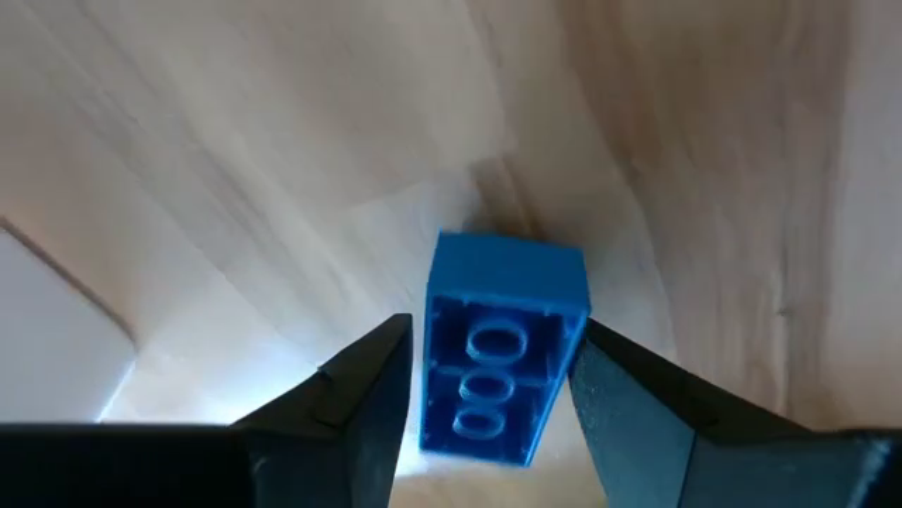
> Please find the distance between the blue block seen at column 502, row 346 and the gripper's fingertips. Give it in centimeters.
1.3 centimetres.
